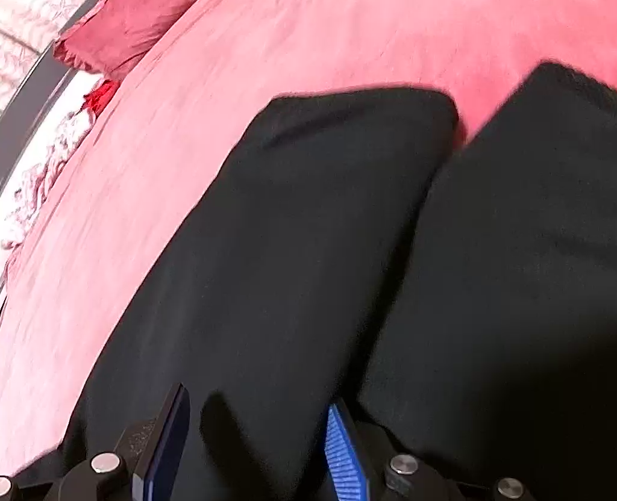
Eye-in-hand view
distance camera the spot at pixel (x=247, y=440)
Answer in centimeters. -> 12.3 cm
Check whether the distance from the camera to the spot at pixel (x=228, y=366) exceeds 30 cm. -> no
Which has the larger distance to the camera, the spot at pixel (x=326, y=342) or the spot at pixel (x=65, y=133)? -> the spot at pixel (x=65, y=133)
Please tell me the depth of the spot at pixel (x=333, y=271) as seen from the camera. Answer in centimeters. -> 13.9 cm
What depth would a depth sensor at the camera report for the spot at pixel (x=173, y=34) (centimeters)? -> 107.8 cm
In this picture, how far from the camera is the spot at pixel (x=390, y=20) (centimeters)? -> 24.5 cm
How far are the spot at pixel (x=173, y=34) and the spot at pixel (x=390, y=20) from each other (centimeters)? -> 114.3 cm
